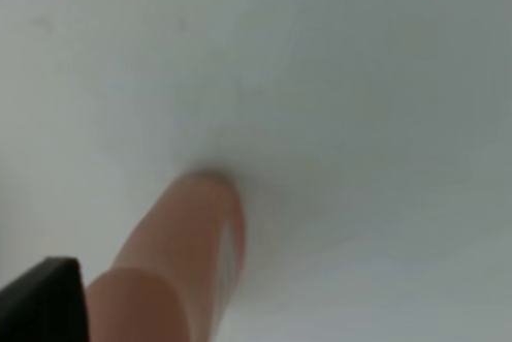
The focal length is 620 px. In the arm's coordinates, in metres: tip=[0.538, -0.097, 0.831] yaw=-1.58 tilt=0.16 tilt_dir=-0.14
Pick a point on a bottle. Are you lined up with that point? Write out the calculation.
Bottle: pixel (157, 306)
Going straight down, the gripper lands at: (311, 146)
Offset right in the image ≈ -0.040 m
Offset up in the image ≈ -0.018 m
Image right, in the arm's axes = (cos(yaw), sin(yaw)) = (cos(-1.58), sin(-1.58)) = (-0.009, -1.000)
Image up, in the arm's axes = (-sin(yaw), cos(yaw)) = (1.000, -0.009)
Move = offset right × image right + offset up × image up = -0.040 × (-0.009, -1.000) + (-0.018) × (1.000, -0.009) = (-0.018, 0.040) m
New position = tip + move = (0.538, -0.097) + (-0.018, 0.040) = (0.520, -0.057) m
Distance to move = √((-0.018)² + 0.040²) = 0.044 m
Lined up (within 0.02 m)? 0.044 ≥ 0.02, so no
